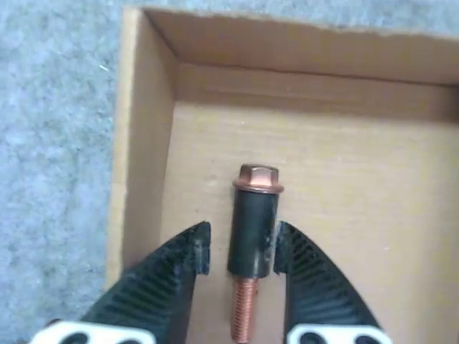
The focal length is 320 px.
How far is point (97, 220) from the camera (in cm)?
14.1
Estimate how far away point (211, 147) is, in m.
0.14
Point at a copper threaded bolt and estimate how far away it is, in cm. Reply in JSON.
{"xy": [259, 188], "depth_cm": 12.3}
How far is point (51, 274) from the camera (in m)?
0.14
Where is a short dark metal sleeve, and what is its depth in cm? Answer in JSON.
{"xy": [254, 213], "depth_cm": 12.5}
